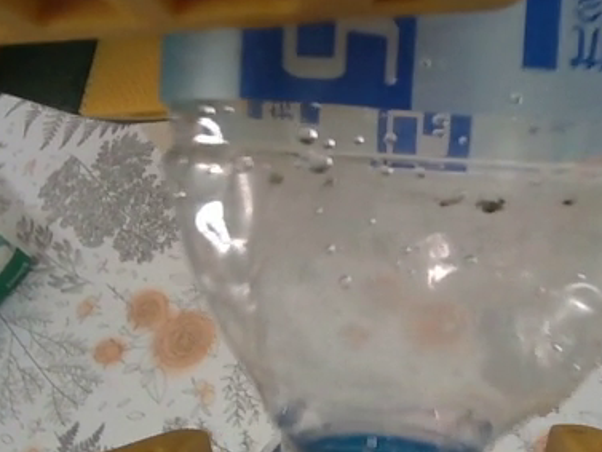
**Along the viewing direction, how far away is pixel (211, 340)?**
43.9 centimeters

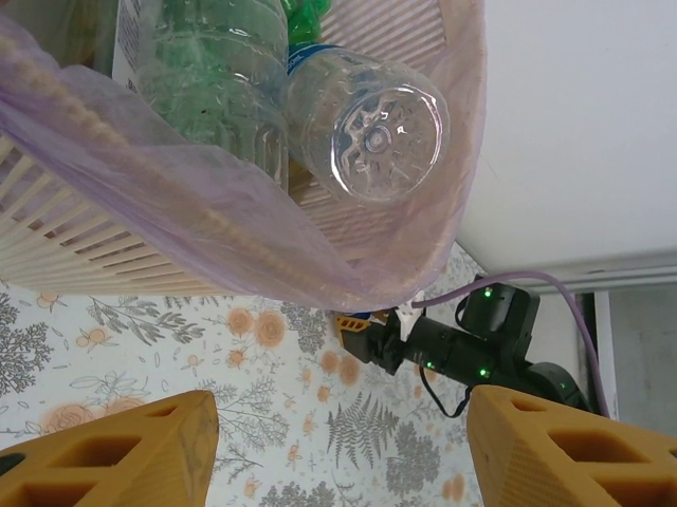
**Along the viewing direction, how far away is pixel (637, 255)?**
86.8 centimeters

